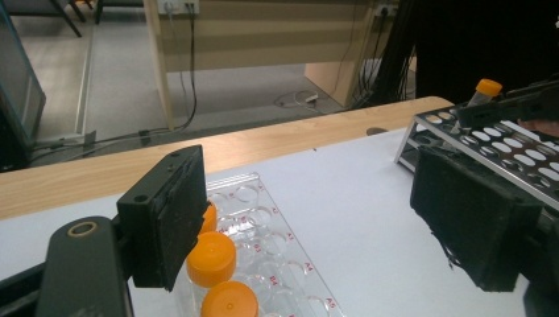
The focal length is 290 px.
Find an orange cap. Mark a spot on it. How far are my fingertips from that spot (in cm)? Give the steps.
Where the fingertips would meet: at (304, 163), depth: about 11.2 cm
Orange cap: at (230, 300), depth: about 10.4 cm
Ahead = object depth - fingertip depth = 10.4 - 11.2 = -0.8 cm
Right of the fingertips: about -2.8 cm
Down from the fingertips: about 5.0 cm
Distance = sqrt(ahead^2 + right^2 + down^2) = sqrt((-0.8)^2 + (-2.8)^2 + 5.0^2) = 5.8 cm
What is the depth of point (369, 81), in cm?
182.9
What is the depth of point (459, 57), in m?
1.183
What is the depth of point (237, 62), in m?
1.484
